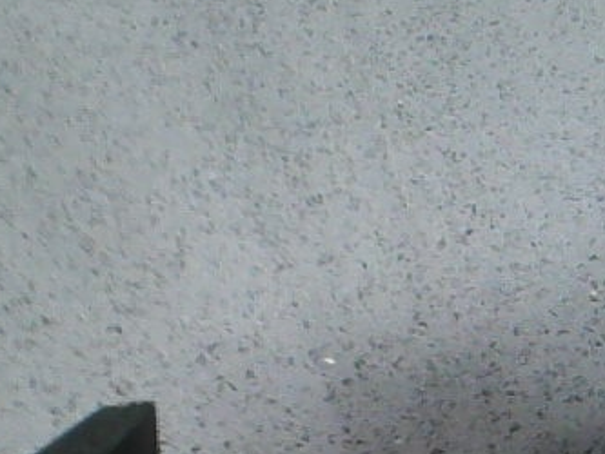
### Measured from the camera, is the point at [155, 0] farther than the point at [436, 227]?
yes

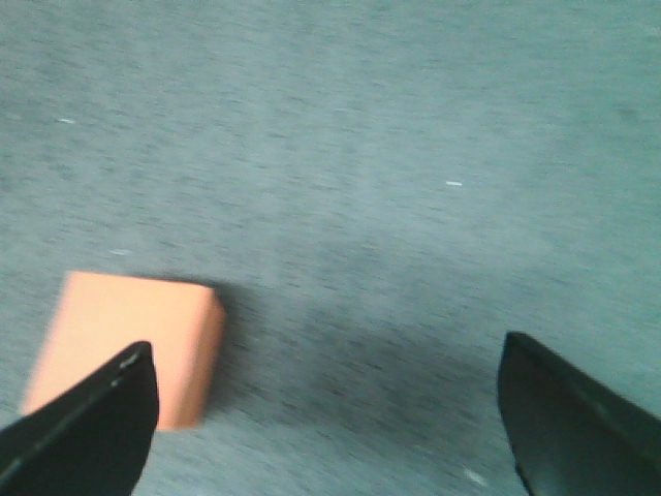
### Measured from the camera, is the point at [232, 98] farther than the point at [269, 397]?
yes

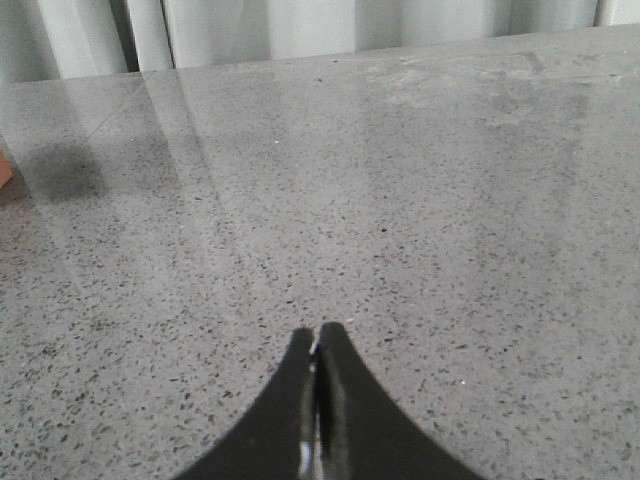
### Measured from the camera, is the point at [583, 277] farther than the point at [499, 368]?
yes

